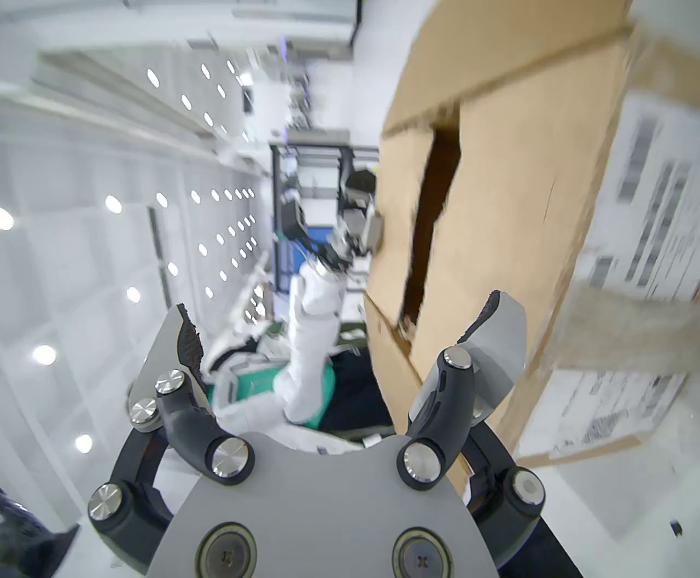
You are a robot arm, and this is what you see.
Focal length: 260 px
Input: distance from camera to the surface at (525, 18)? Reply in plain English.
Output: Roughly 12.2 centimeters.
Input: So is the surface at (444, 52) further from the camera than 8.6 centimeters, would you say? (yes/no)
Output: Yes.
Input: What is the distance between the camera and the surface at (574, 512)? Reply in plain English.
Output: Depth: 23.2 centimeters.
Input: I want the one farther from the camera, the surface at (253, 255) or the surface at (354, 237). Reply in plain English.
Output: That would be the surface at (253, 255).
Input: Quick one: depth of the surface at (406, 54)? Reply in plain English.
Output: Around 209.4 centimeters.
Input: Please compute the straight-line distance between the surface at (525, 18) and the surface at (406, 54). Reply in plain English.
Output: Estimated: 269.6 centimeters.
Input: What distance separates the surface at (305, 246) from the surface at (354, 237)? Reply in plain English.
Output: Roughly 8.3 centimeters in a straight line.
